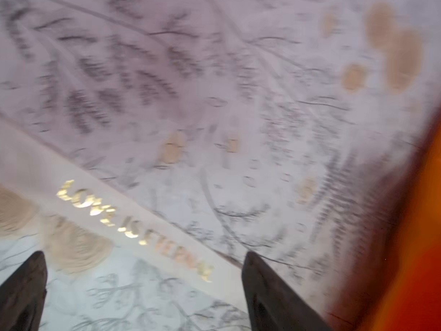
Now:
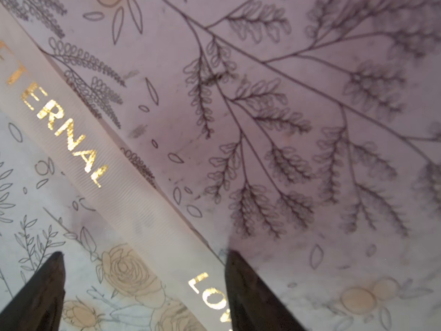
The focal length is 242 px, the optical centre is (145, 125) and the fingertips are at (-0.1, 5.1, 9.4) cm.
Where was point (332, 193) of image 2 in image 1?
[126, 81]
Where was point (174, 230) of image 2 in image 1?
[30, 150]
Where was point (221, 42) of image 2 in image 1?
out of view
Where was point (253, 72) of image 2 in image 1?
[44, 6]
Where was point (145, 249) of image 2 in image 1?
[10, 178]
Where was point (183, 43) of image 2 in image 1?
out of view
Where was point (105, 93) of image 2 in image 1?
out of view
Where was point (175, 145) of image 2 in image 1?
[5, 74]
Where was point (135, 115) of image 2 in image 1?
out of view
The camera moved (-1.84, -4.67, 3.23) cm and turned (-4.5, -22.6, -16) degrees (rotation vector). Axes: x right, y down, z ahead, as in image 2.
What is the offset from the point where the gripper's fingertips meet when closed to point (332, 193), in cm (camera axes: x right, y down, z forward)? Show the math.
Match in image 1: (126, 81)
Lens distortion: small
With the camera's turn undone = (126, 81) rotated by (4.5, 22.6, 16) degrees = (241, 68)
Parallax in y = 68 − 193 = -125 px
Pixels from centre = 68 − 125 = -57 px
Depth = (focal length × move down − pixels from centre × move ahead) ÷ parallax = (242 × (-4.67) − (-57) × 3.23) ÷ (-125) = (-1130.14 − (-184.11)) ÷ (-125) = -946.03 ÷ (-125) = 7.6 cm
Right of the camera = (x − centre x) × depth ÷ focal length = (332 − 145) × 7.6 ÷ 242 = 5.9 cm
Down from the camera = (y − centre y) × depth ÷ focal length = (193 − 125) × 7.6 ÷ 242 = 2.1 cm
From the fingertips = (right, down, depth) − fingertips = (5.9, 2.1, 7.6) − (-0.1, 5.1, 9.4) = (6.0, -3.0, -1.8) cm
Would the fingertips close on that exact spot? no
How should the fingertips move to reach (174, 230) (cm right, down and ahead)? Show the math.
Match in image 1: (30, 150)
Lens distortion: small
With the camera's turn undone = (30, 150) rotated by (4.5, 22.6, 16) degrees = (132, 113)
Parallax in y = 113 − 230 = -117 px
Pixels from centre = 113 − 125 = -12 px
Depth = (focal length × move down − pixels from centre × move ahead) ÷ parallax = (242 × (-4.67) − (-12) × 3.23) ÷ (-117) = (-1130.14 − (-38.76)) ÷ (-117) = -1091.38 ÷ (-117) = 9.3 cm
Right of the camera ≈ 1.1 cm
Down from the camera ≈ 3.8 cm
From the fingertips = (right, down, depth) − fingertips = (1.1, 3.8, 9.3) − (-0.1, 5.1, 9.4) = (1.2, -1.3, -0.1) cm
Would the fingertips close on that exact spot? maybe
